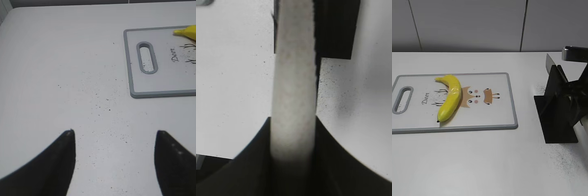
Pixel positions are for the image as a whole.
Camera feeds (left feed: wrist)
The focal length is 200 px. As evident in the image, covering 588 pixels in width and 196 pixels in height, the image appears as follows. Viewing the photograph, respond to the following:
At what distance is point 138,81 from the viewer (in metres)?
0.419

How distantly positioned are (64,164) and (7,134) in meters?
0.322

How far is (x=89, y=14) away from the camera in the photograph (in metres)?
0.597

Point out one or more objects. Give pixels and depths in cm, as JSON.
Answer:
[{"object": "board", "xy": [176, 88], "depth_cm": 40.0}]

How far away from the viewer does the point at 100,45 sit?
20.00 inches

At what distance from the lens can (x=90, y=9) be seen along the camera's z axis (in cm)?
61.2

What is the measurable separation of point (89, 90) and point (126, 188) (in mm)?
202

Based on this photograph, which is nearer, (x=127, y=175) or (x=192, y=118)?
(x=127, y=175)

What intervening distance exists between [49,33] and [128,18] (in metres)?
0.225

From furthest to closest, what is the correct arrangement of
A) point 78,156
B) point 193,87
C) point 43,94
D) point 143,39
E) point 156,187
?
point 143,39, point 43,94, point 193,87, point 78,156, point 156,187

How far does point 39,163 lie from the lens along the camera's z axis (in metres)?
0.083

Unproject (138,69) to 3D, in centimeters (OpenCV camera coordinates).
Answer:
(9.2, -6.4, 44.0)

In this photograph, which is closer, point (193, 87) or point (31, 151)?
point (31, 151)

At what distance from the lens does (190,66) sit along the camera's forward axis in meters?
0.429

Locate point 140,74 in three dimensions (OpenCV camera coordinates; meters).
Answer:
(0.092, -0.051, 0.431)

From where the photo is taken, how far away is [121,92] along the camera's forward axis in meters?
0.414

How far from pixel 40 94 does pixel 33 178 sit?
37.3cm

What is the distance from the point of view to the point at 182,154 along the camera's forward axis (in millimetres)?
88
